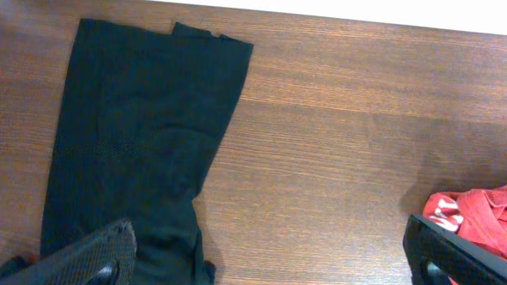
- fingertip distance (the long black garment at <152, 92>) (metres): 0.37
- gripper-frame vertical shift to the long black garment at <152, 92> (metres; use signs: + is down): 0.05
